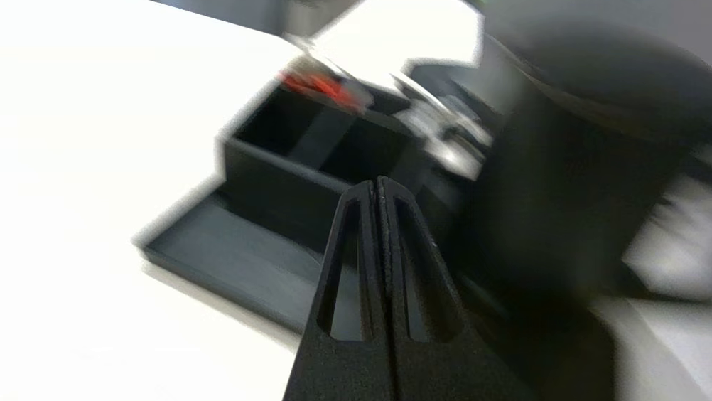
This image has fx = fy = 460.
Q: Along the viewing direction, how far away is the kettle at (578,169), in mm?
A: Maybe 250 millimetres.
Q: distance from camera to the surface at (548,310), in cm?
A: Roughly 31.7 centimetres from the viewpoint.
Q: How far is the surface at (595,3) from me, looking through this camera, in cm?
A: That's 45.8 centimetres.
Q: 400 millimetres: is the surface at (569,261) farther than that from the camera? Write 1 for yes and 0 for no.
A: 0
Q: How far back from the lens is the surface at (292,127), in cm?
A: 40.8 centimetres from the camera.
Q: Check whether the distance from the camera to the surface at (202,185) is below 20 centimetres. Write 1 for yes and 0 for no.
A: 0
